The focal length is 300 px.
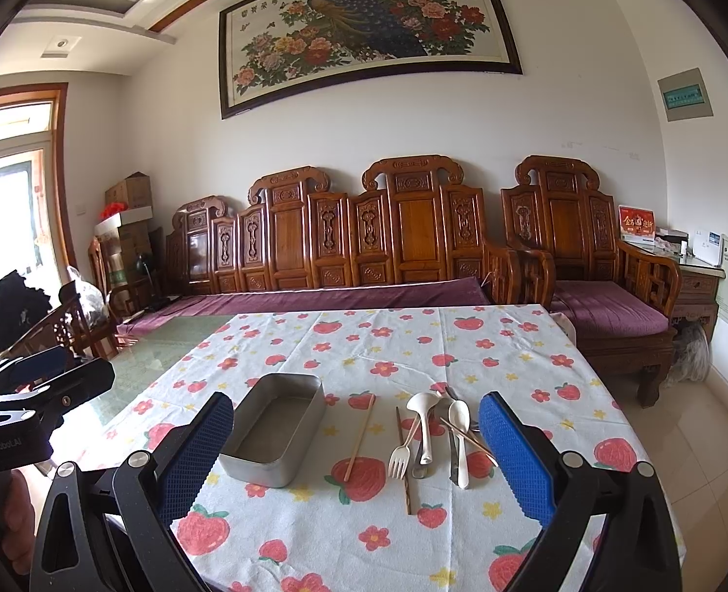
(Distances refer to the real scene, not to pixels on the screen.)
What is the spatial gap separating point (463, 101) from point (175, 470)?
1726 mm

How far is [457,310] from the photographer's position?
2.740 ft

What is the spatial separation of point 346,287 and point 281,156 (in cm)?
86.6

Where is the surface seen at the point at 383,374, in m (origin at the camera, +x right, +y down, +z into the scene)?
(0.038, 0.154, 0.579)

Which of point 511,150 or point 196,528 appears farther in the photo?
point 511,150

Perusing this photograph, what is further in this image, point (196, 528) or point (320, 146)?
point (320, 146)

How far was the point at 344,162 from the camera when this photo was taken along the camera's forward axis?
1.522m

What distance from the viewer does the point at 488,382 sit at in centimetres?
50.7

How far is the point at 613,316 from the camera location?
0.816 metres

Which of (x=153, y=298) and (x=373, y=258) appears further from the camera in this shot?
(x=153, y=298)

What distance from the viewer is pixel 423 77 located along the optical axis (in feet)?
4.201

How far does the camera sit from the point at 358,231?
1.539 metres

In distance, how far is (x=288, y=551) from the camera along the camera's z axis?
0.783ft

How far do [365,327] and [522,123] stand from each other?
1381mm

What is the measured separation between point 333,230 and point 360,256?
20.9 centimetres

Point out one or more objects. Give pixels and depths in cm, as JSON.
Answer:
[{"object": "fork", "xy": [400, 459], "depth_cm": 35.2}, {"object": "lone chopstick", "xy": [360, 437], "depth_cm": 41.8}]

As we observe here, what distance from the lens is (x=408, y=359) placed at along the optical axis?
62.6cm

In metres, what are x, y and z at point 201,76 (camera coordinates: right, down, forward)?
(-1.121, -1.572, 1.473)
